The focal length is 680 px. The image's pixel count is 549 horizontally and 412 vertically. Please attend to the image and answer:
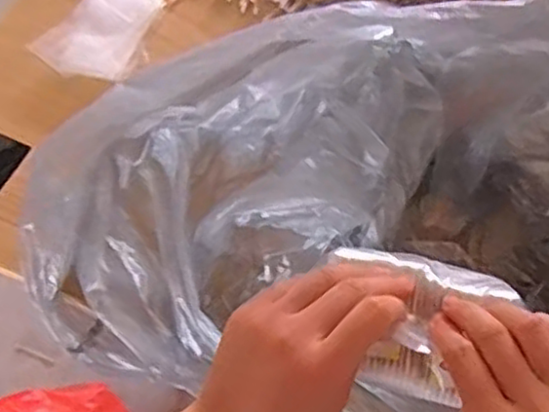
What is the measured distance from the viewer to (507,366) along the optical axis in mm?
320

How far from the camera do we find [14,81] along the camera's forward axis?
0.776m

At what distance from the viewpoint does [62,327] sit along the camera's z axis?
2.027 feet

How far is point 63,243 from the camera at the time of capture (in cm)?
60.0

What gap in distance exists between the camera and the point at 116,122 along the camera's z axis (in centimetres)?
60.4

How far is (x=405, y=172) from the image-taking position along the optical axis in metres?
0.563

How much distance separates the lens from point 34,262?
592 mm

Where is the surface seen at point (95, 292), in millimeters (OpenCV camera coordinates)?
(-145, 75, 590)

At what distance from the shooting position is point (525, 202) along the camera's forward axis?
62.2 centimetres

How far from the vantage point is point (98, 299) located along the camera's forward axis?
591 millimetres
